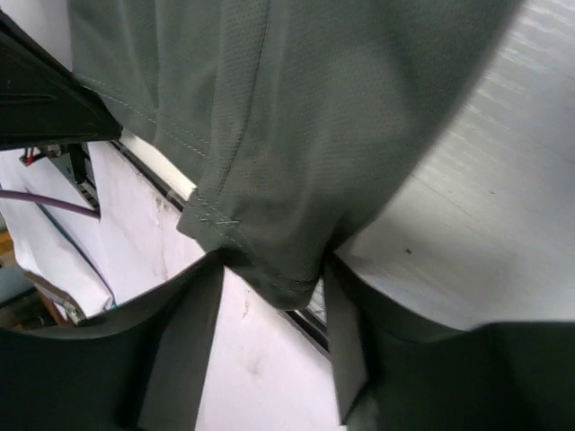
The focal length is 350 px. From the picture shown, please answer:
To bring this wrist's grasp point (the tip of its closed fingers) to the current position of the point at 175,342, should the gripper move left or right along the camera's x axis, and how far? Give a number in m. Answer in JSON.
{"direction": "left", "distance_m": 0.021}

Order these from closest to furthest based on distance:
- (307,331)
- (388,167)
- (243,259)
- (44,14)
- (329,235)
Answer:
(388,167) → (329,235) → (243,259) → (307,331) → (44,14)

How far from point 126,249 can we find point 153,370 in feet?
0.87

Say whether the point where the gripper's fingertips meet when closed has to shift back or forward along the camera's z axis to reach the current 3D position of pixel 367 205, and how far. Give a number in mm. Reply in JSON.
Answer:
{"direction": "back", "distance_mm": 32}

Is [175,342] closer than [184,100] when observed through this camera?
Yes

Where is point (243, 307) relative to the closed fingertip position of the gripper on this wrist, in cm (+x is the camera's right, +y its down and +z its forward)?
(-2.0, 3.5, 5.9)

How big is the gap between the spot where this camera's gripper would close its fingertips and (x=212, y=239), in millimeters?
28

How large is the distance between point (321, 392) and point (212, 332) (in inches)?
3.83

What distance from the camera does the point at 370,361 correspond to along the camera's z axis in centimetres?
6.6

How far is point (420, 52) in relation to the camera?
85mm

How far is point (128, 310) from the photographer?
0.274ft

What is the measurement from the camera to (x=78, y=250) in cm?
46.2

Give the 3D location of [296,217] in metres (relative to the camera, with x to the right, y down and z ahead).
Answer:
(0.003, -0.001, 0.130)

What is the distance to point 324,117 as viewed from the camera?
10.8cm

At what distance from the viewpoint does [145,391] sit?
0.07 meters

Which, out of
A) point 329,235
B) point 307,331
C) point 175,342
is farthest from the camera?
point 307,331

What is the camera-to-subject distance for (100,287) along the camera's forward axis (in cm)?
45.9

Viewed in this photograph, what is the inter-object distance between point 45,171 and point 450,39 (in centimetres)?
44.1

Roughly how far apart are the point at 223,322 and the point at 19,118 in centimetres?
16.6

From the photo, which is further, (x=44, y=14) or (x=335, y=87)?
(x=44, y=14)

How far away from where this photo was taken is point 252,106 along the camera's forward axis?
123 millimetres

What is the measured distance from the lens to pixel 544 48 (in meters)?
0.08

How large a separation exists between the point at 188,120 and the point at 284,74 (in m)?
0.07

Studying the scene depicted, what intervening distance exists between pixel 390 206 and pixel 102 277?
41.9cm

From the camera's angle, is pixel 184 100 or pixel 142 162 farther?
pixel 142 162

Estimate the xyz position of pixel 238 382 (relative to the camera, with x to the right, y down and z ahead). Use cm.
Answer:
(-3.7, 12.3, 26.6)

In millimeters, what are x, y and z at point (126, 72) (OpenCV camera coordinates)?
(-84, -77, 181)
